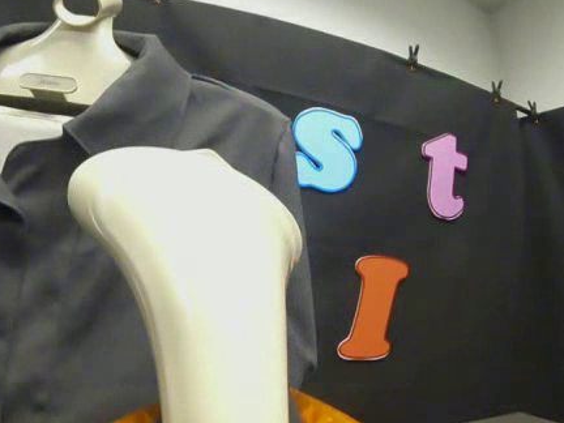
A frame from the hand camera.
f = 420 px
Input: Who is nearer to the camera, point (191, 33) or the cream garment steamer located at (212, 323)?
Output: cream garment steamer located at (212, 323)
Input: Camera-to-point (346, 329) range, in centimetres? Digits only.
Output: 114.7
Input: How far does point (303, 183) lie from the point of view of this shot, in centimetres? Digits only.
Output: 116.4
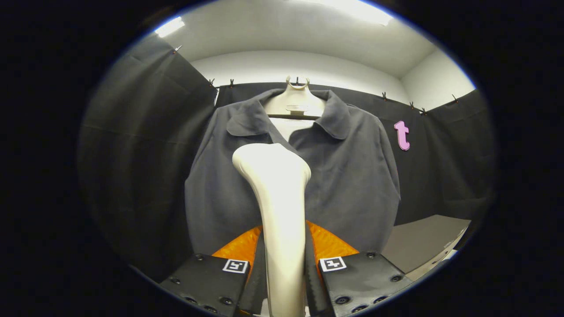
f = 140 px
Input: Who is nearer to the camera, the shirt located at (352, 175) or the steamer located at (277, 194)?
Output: steamer
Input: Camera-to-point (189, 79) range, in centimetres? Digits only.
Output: 57.0
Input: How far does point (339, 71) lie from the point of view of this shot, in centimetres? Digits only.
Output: 131.2
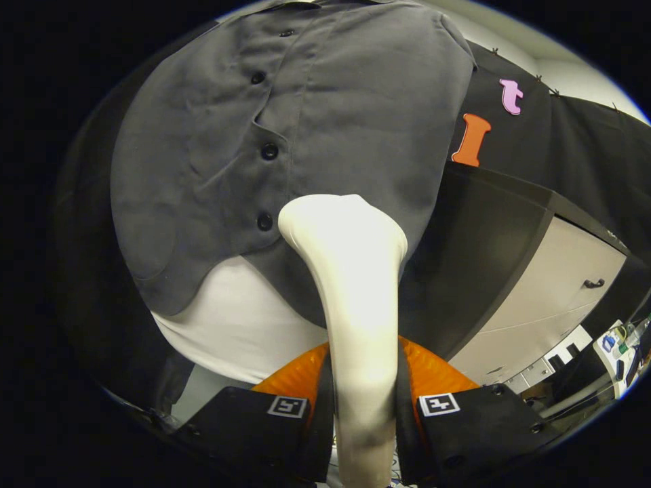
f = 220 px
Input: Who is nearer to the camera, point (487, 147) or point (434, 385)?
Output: point (434, 385)
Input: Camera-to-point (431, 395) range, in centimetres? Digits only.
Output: 5.9
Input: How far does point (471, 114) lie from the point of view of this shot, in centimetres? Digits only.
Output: 73.5
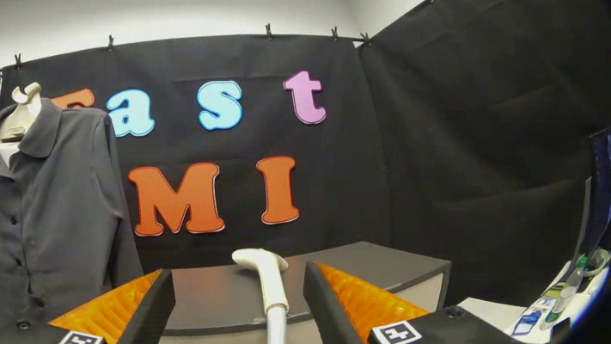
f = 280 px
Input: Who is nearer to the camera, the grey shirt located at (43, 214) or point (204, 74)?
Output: grey shirt located at (43, 214)
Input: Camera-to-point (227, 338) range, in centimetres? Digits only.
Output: 29.7
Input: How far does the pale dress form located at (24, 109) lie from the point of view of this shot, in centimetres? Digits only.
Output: 35.2
